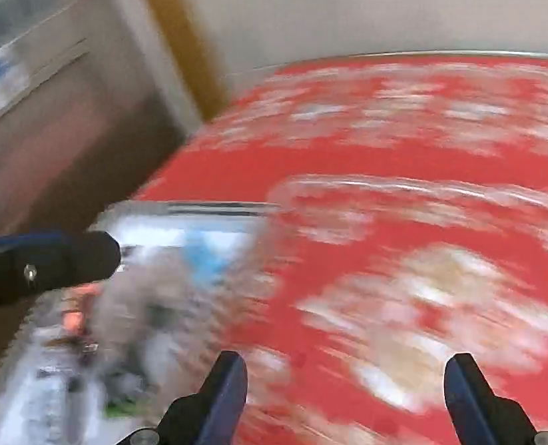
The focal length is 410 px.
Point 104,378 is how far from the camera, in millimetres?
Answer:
278
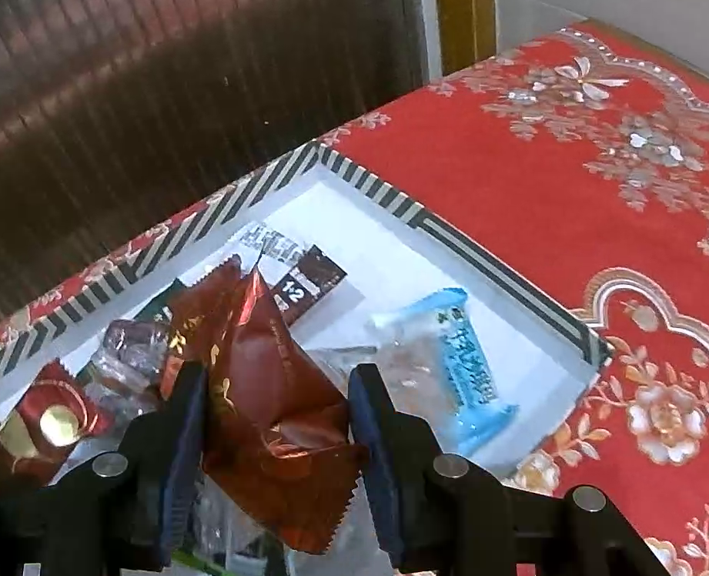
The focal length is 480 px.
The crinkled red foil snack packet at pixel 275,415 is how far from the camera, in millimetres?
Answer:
108
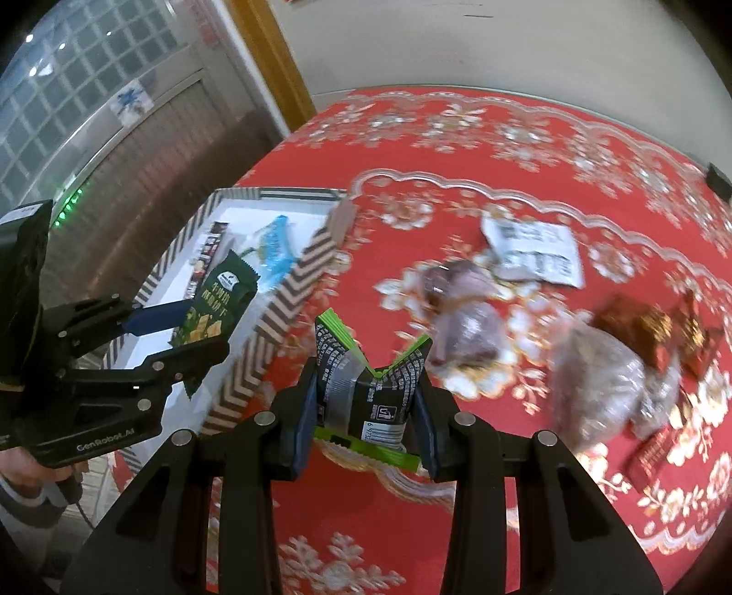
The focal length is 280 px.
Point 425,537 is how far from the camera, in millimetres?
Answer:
125
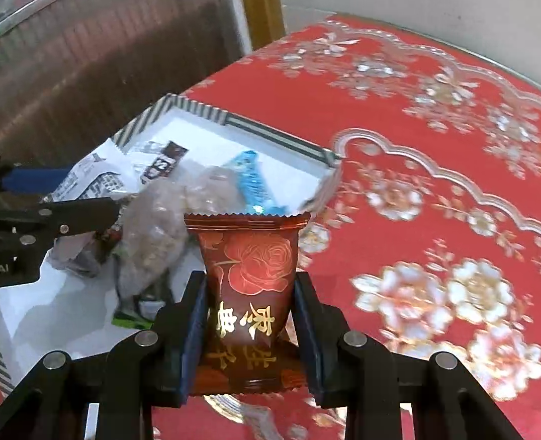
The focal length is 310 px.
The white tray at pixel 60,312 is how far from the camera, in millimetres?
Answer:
224
